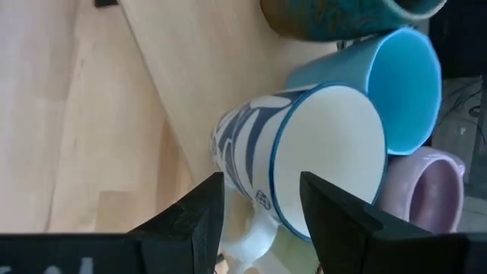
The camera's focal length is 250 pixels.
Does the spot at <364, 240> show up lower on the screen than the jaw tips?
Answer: Yes.
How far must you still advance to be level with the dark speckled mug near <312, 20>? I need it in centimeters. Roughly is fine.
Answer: 10 cm.
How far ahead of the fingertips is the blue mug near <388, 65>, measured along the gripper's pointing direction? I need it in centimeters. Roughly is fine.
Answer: 11 cm.
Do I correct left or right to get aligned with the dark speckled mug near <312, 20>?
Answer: Right.
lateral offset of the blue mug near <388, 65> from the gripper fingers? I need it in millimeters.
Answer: Right by 107 mm.
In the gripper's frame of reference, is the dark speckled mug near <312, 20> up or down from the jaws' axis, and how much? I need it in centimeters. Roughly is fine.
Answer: Up by 7 cm.
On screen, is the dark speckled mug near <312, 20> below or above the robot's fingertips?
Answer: Above.
